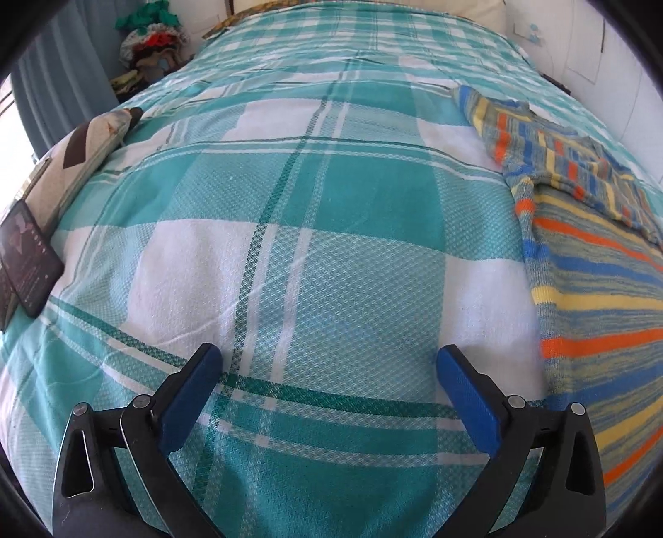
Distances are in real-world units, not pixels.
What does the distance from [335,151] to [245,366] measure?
14.1 cm

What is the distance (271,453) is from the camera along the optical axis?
71 mm

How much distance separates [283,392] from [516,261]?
12.5 centimetres

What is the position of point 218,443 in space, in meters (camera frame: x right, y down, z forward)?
(-0.041, 0.063, 0.073)

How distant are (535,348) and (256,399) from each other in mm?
119

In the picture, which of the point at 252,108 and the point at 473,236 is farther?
the point at 252,108

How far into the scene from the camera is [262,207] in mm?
129

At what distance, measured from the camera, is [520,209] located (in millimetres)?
117

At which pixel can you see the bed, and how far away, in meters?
(289, 248), 0.114 meters

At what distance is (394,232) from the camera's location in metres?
0.117

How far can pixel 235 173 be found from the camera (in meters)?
0.150

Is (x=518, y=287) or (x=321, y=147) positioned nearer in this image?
(x=518, y=287)

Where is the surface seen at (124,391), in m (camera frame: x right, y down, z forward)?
(-0.096, 0.056, 0.082)

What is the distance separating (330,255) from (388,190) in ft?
0.178

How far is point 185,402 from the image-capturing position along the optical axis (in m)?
0.065

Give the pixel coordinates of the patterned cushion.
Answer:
(89,145)

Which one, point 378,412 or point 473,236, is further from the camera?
point 473,236

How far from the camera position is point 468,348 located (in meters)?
0.086

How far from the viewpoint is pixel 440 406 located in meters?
0.076
